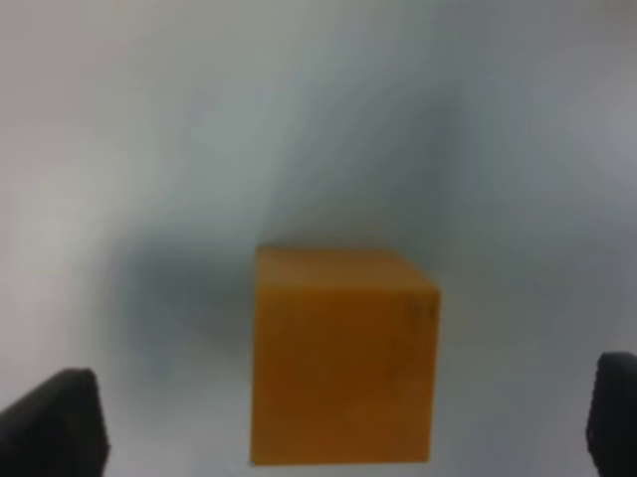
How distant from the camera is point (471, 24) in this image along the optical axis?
6.29 inches

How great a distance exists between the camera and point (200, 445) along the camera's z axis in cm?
16.6

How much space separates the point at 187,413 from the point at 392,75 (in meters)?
0.106

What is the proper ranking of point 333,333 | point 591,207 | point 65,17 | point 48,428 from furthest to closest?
point 591,207 > point 65,17 > point 333,333 > point 48,428

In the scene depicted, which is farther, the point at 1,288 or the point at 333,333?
the point at 1,288

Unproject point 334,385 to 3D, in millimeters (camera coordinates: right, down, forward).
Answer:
(3, 30, 125)

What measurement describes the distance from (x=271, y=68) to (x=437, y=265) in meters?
0.069

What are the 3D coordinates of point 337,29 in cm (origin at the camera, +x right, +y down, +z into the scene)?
(0.4, -5.4, 15.5)

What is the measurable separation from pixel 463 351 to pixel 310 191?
0.063 m

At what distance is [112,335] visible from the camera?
159mm

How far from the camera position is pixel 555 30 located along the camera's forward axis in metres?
0.163

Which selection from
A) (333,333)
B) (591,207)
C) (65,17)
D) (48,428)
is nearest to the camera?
(48,428)

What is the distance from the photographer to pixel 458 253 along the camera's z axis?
16.8cm

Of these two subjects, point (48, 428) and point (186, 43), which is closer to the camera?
point (48, 428)

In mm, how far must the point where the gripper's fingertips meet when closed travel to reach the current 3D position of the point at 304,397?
8

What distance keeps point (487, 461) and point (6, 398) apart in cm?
13.3

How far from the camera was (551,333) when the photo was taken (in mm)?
176

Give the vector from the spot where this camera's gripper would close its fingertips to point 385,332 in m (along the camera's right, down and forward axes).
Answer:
(0.011, -0.011, 0.005)

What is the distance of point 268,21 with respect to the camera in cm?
15.3

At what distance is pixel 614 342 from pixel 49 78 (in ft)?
0.555

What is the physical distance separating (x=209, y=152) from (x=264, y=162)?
14mm

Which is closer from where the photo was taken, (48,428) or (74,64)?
(48,428)

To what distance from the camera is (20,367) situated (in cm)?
15.7

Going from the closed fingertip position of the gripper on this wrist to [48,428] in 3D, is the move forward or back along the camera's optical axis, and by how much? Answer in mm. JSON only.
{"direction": "back", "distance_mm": 22}

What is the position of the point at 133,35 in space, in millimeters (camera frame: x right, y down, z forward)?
(-46, -50, 149)

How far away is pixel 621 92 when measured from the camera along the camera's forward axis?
0.168 metres

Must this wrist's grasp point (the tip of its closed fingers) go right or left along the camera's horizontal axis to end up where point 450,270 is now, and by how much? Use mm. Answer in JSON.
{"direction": "right", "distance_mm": 34}
